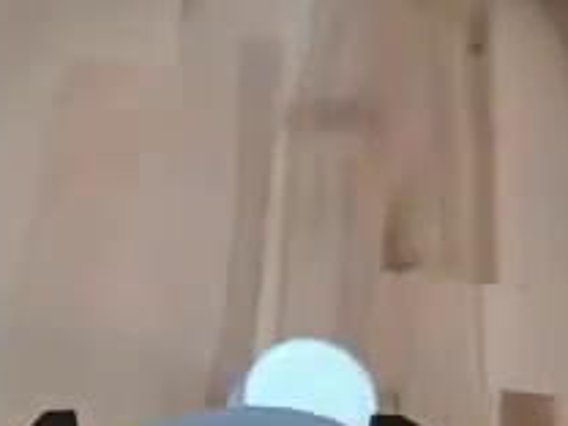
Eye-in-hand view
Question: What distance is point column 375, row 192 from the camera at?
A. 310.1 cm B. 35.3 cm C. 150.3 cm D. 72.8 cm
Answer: B.

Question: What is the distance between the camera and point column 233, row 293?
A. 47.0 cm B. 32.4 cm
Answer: B.

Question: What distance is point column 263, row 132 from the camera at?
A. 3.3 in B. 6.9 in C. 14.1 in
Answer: C.

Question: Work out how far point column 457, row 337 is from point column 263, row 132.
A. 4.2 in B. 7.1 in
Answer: A.

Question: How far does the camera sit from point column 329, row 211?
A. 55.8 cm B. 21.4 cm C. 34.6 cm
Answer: C.

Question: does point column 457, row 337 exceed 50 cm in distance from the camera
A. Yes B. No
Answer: B.

